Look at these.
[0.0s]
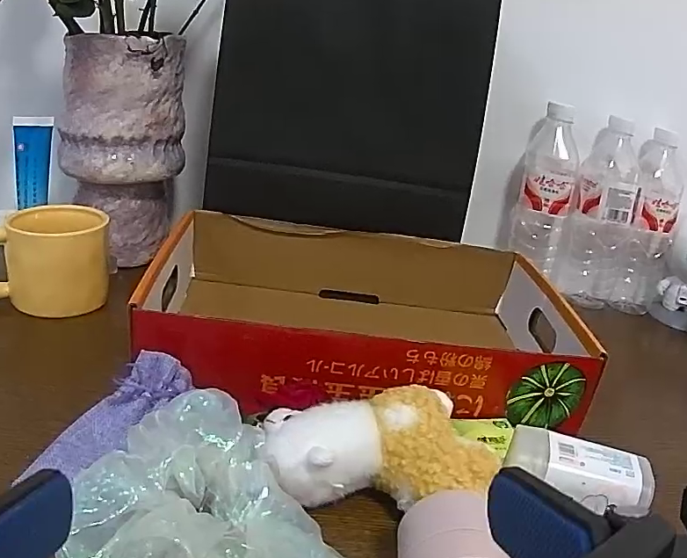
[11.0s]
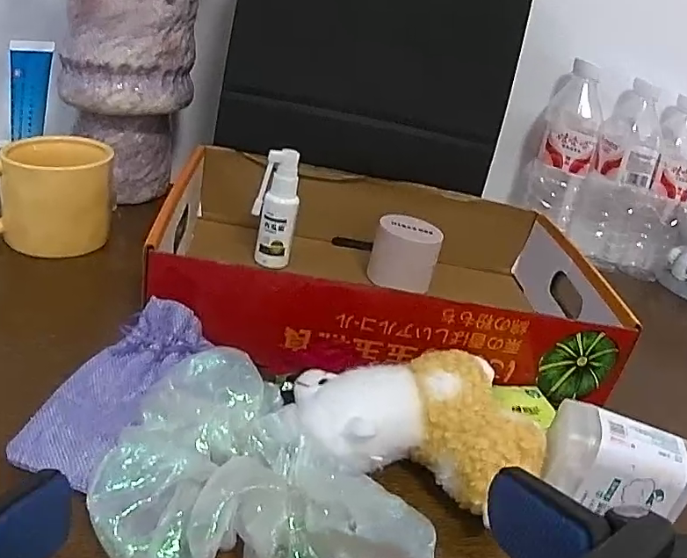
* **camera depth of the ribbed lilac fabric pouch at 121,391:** 33 cm
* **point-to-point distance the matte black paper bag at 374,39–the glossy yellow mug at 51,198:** 30 cm
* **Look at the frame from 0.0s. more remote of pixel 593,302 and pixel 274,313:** pixel 593,302
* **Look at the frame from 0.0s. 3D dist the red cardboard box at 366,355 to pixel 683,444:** 28 cm
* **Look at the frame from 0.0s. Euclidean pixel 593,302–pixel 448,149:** 30 cm
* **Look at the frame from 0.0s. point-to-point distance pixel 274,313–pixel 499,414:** 23 cm
